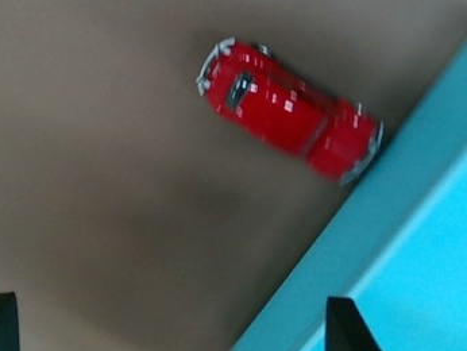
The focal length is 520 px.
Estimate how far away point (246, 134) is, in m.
0.339
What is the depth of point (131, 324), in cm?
39.8
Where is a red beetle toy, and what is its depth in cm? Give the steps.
Location: (325, 130)
Opposite edges: (206, 59), (370, 158)
Apparent size = √((370 - 206)² + (158 - 59)²) = 192 px
Physical size ≈ 11.3 cm
Depth = focal length × physical size / apparent size = 520 × 11.3 / 192 = 30.6 cm
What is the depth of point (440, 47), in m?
0.308
